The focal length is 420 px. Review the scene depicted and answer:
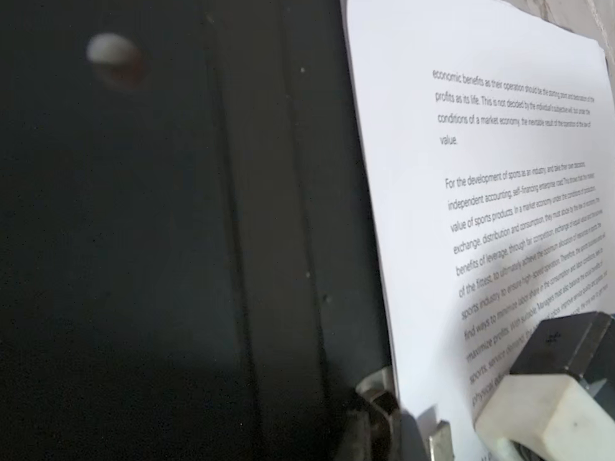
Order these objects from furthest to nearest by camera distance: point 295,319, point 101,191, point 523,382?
point 523,382 → point 295,319 → point 101,191

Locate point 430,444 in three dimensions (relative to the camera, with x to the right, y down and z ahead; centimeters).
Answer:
(3.4, 5.4, 11.1)

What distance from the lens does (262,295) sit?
0.280 ft

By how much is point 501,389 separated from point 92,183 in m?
0.118

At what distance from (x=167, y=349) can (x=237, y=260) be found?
18 millimetres

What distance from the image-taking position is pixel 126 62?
0.235 feet

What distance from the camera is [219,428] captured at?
0.079m

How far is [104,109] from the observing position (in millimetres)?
70

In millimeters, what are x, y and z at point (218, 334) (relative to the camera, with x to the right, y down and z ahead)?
(-15, 17, 80)

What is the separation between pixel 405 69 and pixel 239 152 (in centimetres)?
5.8

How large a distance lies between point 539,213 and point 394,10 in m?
0.102

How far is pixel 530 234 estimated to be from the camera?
0.155 m

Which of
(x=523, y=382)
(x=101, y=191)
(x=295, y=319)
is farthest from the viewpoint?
(x=523, y=382)

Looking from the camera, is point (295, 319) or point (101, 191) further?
point (295, 319)

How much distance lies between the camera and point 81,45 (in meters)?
0.068

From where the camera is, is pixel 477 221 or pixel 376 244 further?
pixel 477 221

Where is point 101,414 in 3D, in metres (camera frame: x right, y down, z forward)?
(-0.029, 0.025, 0.069)

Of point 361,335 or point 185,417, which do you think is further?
point 361,335

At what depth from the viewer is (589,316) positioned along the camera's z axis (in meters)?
0.113

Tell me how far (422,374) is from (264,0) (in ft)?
0.311

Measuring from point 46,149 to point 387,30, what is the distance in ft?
0.274

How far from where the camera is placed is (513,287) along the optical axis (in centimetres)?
14.5

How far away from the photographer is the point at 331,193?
0.316ft
